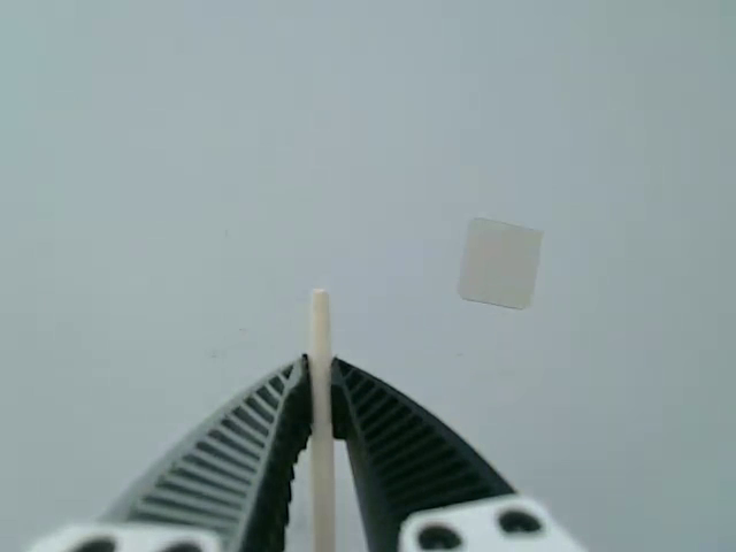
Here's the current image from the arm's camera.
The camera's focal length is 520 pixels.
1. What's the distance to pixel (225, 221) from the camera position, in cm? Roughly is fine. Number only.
33
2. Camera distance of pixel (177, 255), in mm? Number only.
327
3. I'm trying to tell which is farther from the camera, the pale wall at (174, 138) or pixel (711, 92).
pixel (711, 92)
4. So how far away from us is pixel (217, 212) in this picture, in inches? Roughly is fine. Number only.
13
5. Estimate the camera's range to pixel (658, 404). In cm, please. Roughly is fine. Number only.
42
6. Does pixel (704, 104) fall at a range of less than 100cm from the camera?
Yes
